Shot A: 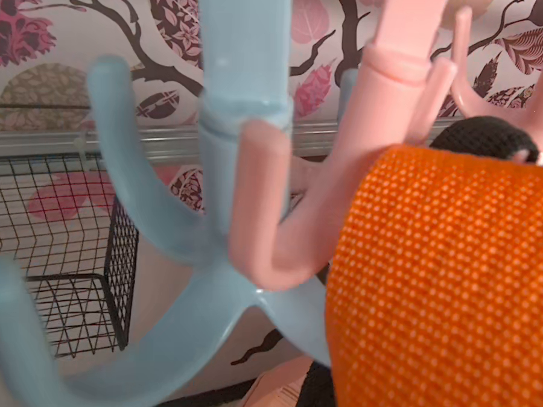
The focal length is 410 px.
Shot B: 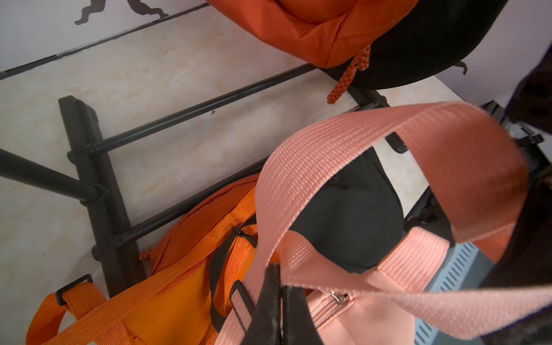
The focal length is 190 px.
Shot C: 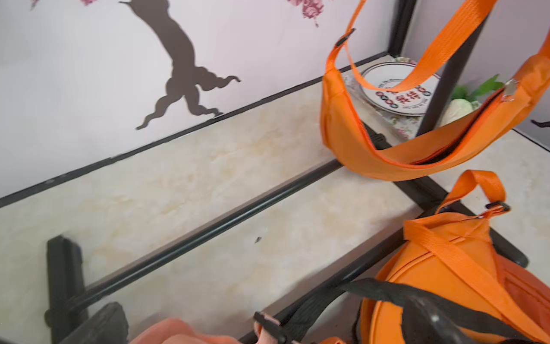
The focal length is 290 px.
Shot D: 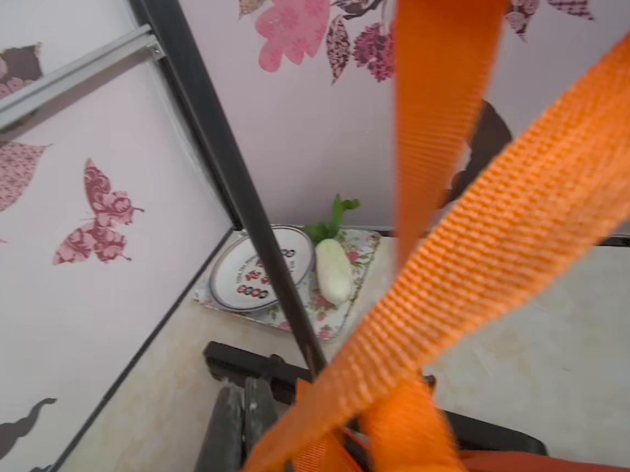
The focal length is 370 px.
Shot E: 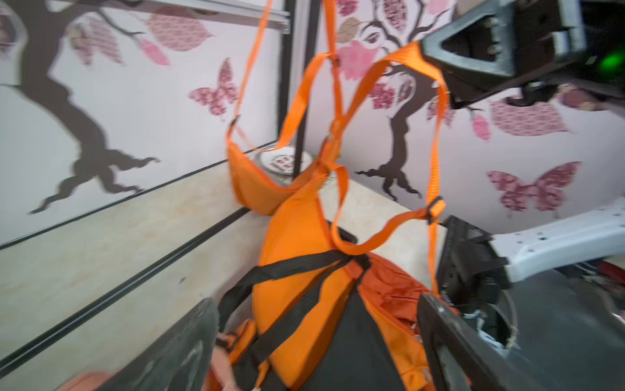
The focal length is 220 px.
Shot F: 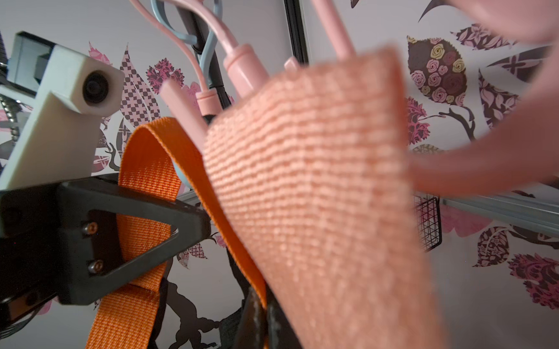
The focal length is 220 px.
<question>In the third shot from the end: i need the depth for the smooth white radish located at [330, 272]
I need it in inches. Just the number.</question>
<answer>23.0</answer>
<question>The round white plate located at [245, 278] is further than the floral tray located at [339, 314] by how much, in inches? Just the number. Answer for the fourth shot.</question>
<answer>4.0</answer>
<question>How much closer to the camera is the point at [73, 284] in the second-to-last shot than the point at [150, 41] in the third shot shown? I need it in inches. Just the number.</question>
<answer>5.6</answer>
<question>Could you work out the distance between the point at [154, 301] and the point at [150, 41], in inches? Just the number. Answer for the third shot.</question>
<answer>16.6</answer>
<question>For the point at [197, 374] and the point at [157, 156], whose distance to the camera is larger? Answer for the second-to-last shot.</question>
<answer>point at [157, 156]</answer>
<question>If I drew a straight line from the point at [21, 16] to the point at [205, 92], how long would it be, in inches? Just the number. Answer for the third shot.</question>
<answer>13.1</answer>
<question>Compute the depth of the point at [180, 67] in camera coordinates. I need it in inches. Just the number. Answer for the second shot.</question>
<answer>17.7</answer>
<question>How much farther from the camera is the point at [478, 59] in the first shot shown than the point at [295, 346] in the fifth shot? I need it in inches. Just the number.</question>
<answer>7.2</answer>
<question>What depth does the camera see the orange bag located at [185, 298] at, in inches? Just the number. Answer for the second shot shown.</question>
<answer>9.6</answer>
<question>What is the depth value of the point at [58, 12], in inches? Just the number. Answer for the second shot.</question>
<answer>15.7</answer>
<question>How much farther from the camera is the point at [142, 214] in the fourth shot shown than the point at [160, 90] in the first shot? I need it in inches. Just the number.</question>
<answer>8.5</answer>
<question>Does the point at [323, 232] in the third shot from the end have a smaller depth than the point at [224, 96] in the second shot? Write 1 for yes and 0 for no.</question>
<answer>0</answer>
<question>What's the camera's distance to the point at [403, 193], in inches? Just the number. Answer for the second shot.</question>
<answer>15.8</answer>
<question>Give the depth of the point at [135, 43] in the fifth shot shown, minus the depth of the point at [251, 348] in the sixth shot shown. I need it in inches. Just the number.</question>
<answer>16.9</answer>
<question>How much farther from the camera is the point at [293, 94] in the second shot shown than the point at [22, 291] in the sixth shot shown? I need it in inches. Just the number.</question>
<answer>14.0</answer>
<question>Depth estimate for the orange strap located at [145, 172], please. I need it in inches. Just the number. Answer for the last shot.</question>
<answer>5.0</answer>
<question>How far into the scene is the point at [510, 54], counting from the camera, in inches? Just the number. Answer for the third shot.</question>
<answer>25.2</answer>
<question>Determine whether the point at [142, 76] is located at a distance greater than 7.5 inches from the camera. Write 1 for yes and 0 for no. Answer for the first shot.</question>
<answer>1</answer>
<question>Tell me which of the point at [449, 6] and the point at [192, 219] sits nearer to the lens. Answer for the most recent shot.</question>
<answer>point at [192, 219]</answer>
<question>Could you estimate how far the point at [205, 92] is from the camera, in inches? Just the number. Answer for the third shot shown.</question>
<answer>25.5</answer>
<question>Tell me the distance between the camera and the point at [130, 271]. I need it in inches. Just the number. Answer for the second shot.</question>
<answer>10.6</answer>
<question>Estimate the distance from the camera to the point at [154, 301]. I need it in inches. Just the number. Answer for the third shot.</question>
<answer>16.3</answer>
